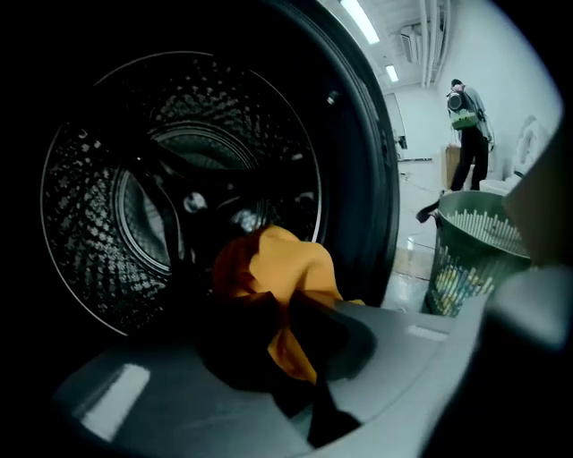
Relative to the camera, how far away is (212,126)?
0.35 metres

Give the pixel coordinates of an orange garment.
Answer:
(286, 264)

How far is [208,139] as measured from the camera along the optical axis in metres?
0.37

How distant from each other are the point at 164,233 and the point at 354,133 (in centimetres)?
51.7

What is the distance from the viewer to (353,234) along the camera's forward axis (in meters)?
0.17

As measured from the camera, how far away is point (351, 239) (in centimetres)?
16.6

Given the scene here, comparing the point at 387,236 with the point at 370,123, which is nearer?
the point at 370,123

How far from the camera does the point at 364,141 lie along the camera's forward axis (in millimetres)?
122

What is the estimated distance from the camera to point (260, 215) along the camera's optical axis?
53.4cm

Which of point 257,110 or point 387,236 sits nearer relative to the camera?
point 387,236

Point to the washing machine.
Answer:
[135, 198]

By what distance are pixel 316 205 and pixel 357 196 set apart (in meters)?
0.07

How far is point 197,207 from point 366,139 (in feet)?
1.62

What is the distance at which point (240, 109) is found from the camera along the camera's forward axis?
10.82 inches

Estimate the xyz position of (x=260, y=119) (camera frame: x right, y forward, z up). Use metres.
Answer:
(-0.061, 0.287, 0.275)

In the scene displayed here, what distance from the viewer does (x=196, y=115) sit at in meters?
0.30

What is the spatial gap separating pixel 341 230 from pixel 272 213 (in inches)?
13.96

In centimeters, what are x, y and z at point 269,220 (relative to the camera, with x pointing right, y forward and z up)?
(-6.0, 53.5, 2.7)

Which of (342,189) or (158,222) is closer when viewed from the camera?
(342,189)
